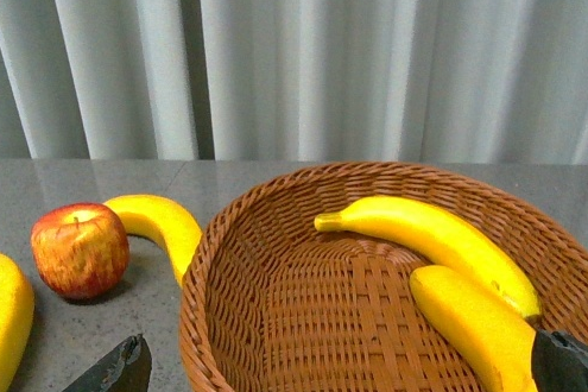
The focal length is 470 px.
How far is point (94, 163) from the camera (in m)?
0.64
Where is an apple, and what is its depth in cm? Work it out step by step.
Pixel: (80, 241)
Opposite edges: (69, 204), (93, 297)
Size in the image = sqrt((93 - 69)^2 + (297 - 204)^2) = 96 px
True size ≈ 7.6 cm
Distance = focal length * true size / size in the image = 470 * 7.6 / 96 = 37.2 cm
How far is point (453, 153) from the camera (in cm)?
65.8
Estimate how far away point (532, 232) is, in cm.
34.9
